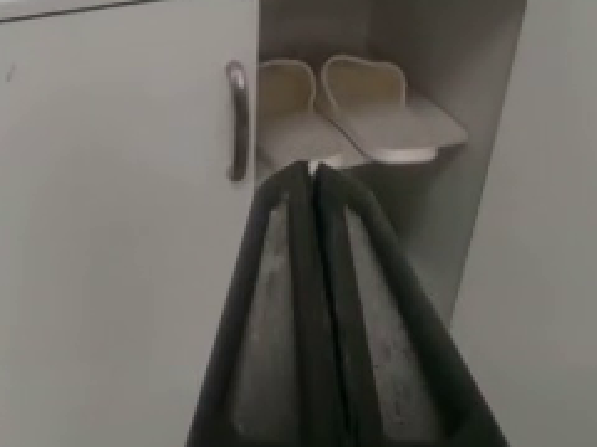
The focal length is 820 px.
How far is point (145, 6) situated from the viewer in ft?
1.558

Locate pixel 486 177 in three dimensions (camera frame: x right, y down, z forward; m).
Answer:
(0.162, -0.040, 0.720)

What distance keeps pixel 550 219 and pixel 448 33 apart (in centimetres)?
18.6

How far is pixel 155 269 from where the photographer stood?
588mm

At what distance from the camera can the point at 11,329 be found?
1.831 feet

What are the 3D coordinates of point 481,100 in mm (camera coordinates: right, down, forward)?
(154, -105, 703)

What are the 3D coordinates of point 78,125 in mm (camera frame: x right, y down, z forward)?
(-138, -61, 498)

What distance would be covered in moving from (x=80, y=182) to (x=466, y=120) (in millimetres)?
362

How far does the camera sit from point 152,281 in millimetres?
594

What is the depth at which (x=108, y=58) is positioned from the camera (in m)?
0.483

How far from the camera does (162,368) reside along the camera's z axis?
64.8cm

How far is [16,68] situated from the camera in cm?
45.9

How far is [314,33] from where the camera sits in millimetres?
810

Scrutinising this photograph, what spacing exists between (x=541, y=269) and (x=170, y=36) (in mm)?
390

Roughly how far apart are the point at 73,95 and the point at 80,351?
210 millimetres

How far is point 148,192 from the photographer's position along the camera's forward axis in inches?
21.63

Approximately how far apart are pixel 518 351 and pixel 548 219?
14.3 cm
